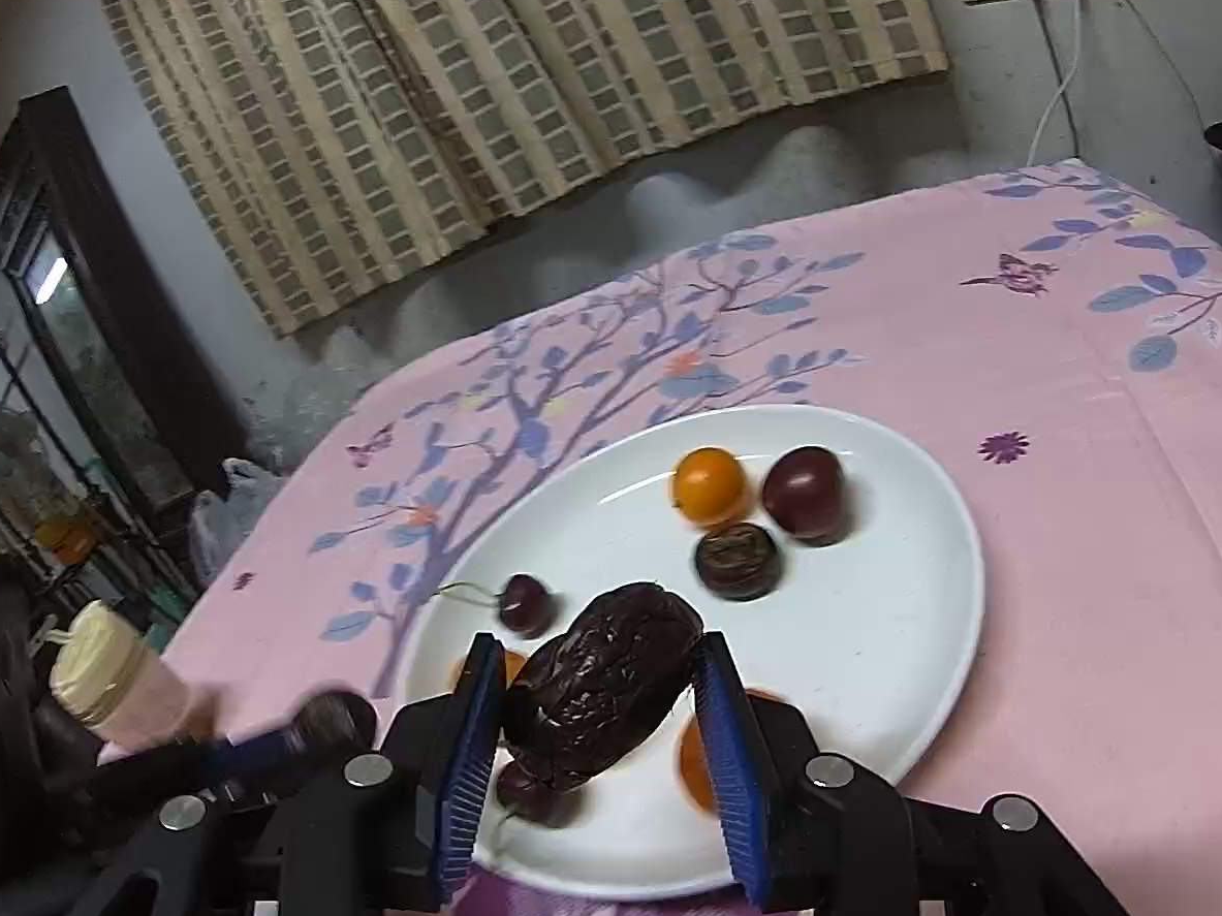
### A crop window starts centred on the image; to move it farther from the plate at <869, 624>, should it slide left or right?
left

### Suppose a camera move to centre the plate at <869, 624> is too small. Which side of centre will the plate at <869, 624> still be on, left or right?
right

